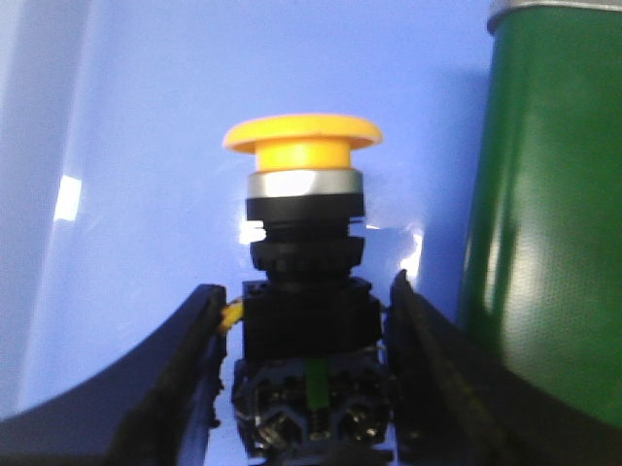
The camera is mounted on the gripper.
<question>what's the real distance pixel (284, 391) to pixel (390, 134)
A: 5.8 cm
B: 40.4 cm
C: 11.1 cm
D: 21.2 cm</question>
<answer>C</answer>
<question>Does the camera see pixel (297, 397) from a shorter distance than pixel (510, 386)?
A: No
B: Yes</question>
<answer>A</answer>
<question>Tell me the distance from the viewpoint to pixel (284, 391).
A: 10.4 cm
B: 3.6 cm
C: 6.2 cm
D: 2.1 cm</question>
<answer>A</answer>
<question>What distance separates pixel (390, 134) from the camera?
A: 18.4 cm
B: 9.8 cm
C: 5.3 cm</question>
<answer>A</answer>
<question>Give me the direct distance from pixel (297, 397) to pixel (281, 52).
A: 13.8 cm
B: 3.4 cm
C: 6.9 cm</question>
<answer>A</answer>
